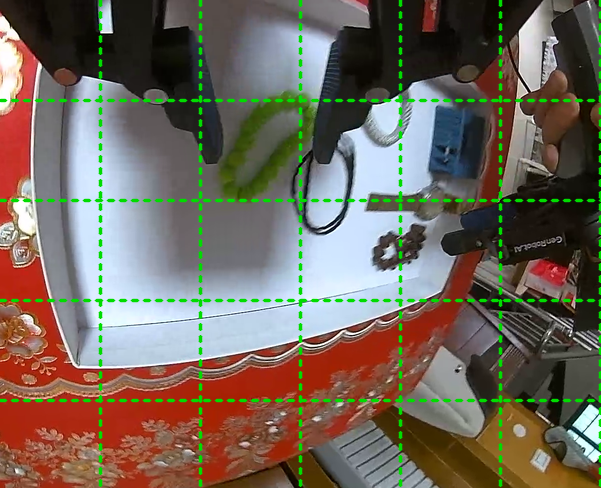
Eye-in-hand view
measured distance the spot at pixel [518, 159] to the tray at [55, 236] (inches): 127.3
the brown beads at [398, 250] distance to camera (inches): 11.0
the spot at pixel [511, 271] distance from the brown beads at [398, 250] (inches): 112.5
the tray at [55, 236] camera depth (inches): 4.5
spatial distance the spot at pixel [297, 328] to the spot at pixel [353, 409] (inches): 11.5
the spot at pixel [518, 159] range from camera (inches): 91.8
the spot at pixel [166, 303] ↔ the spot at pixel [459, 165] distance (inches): 10.6
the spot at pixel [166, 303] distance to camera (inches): 7.0
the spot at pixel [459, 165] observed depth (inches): 10.1
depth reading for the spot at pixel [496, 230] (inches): 7.2
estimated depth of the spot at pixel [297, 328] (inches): 8.5
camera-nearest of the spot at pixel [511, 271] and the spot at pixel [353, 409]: spot at pixel [353, 409]
